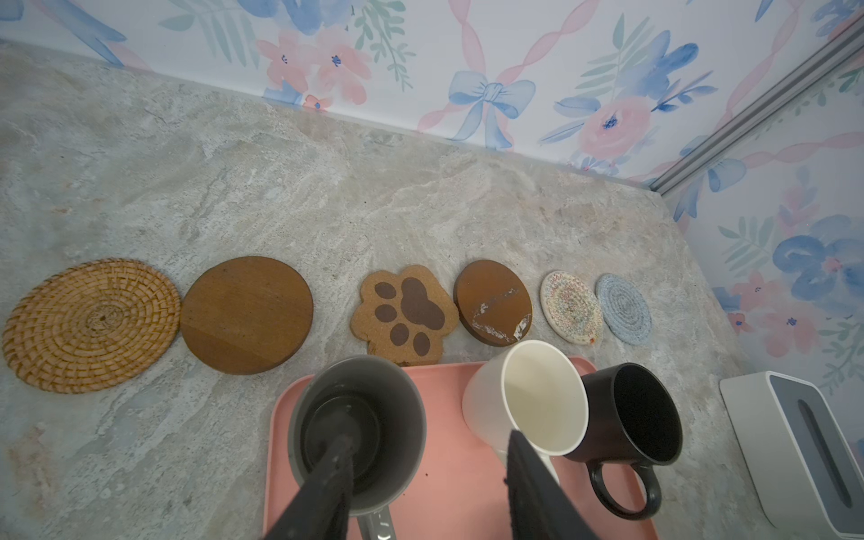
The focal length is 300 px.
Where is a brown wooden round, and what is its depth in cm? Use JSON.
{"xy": [247, 302], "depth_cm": 28.2}
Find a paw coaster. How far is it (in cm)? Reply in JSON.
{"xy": [406, 316], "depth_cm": 33.3}
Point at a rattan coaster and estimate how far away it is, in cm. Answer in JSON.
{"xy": [91, 327], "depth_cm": 24.1}
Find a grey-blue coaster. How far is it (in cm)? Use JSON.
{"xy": [622, 302], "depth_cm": 45.5}
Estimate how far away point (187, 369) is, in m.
0.254
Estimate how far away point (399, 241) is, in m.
0.379
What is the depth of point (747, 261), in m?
0.592
